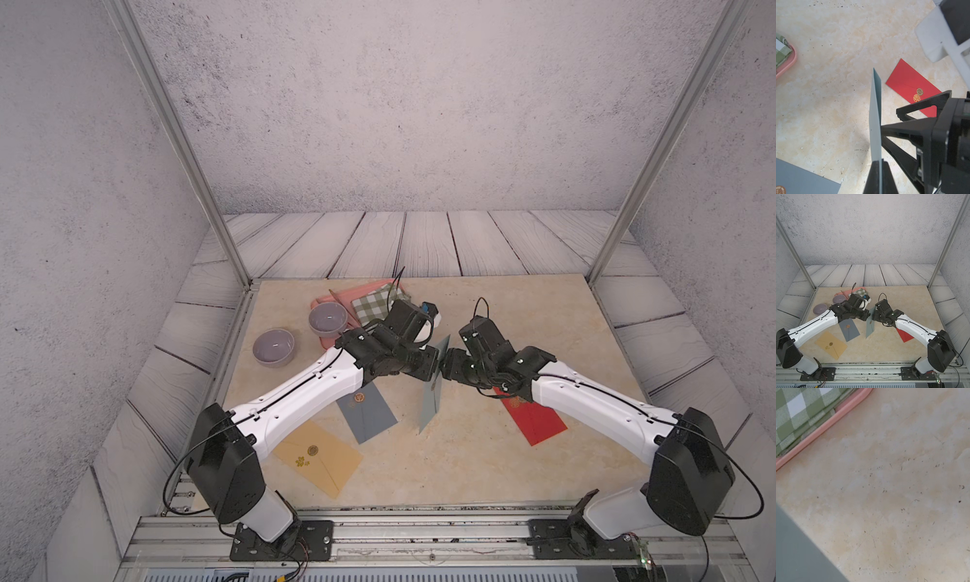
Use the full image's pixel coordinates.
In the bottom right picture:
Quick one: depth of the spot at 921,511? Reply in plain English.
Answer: 24.0 cm from the camera.
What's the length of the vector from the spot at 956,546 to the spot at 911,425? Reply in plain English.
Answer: Best guess: 12.8 cm.
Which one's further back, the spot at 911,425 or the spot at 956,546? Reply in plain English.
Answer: Looks like the spot at 911,425.
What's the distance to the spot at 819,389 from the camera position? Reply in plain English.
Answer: Somewhere near 32.6 cm.
